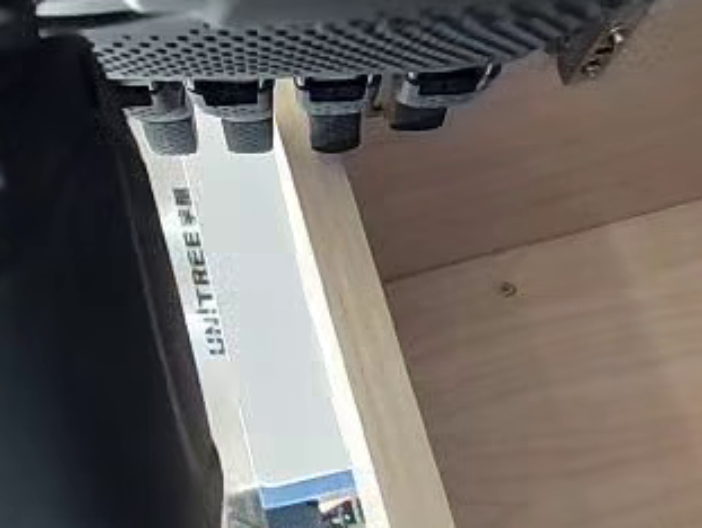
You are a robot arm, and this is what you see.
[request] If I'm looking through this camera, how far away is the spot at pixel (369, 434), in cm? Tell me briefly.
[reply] The spot at pixel (369, 434) is at a depth of 15.1 cm.
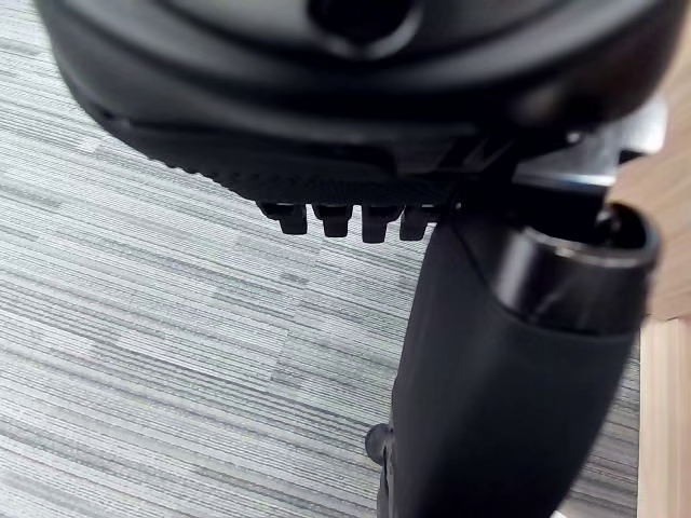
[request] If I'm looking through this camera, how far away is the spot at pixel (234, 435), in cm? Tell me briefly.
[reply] The spot at pixel (234, 435) is at a depth of 48.3 cm.
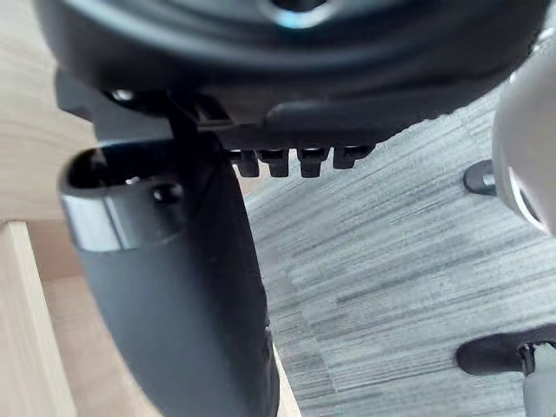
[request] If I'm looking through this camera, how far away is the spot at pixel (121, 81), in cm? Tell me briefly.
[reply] The spot at pixel (121, 81) is at a depth of 4.2 cm.
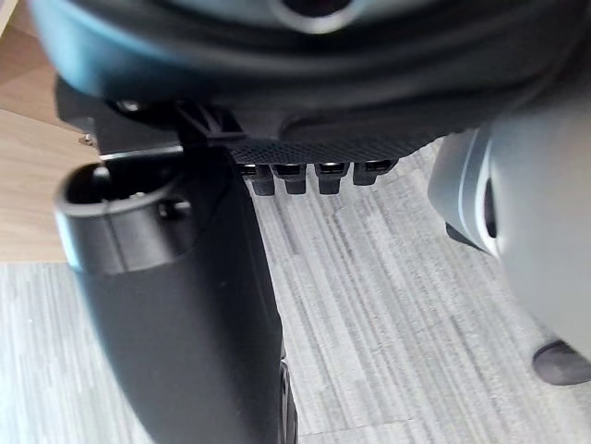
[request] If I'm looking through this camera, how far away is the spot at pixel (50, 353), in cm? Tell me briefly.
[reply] The spot at pixel (50, 353) is at a depth of 138.6 cm.
